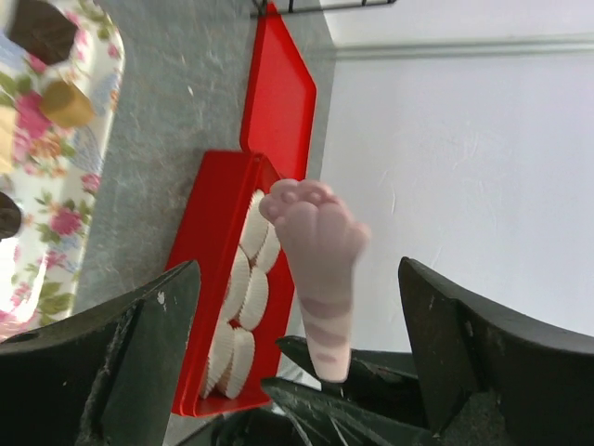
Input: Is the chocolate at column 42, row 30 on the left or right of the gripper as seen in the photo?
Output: The chocolate at column 42, row 30? left.
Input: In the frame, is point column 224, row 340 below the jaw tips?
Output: Yes.
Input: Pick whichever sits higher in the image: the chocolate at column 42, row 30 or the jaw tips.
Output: In the image, the chocolate at column 42, row 30 appears higher than the jaw tips.
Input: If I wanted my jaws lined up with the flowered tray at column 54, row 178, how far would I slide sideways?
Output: Best guess: 149 mm to the left.
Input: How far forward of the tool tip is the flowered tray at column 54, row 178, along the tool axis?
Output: About 80 mm.
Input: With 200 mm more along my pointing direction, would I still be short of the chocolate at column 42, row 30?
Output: No.
